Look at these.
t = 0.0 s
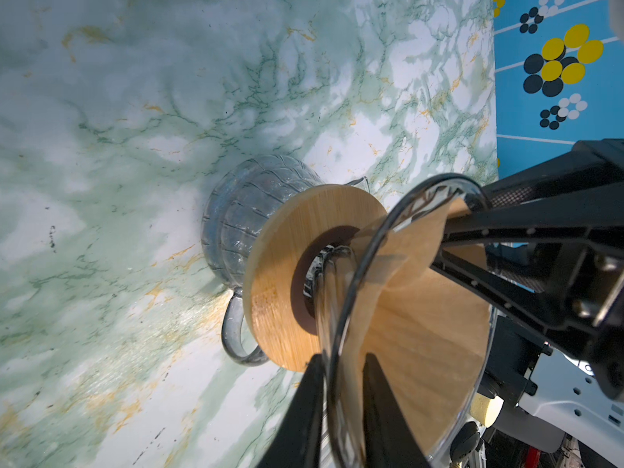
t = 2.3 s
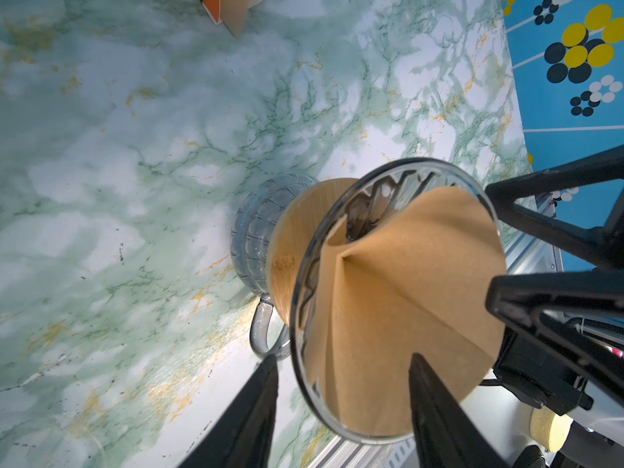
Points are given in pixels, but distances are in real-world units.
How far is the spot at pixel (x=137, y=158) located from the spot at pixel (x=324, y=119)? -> 6.3 in.
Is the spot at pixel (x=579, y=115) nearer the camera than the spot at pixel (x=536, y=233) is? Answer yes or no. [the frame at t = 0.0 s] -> No.
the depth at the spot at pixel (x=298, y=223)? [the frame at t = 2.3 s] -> 5.8 in.
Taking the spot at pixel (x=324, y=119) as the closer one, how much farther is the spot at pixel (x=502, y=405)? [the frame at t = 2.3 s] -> 8.3 in.
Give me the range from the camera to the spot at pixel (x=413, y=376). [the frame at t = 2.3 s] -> 3.5 in.
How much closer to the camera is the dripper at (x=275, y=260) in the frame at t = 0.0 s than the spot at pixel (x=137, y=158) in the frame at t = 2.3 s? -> 3.1 in.
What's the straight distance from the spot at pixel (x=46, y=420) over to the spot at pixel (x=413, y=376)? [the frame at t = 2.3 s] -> 10.1 in.
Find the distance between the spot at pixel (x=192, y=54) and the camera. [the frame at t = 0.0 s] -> 7.1 in.
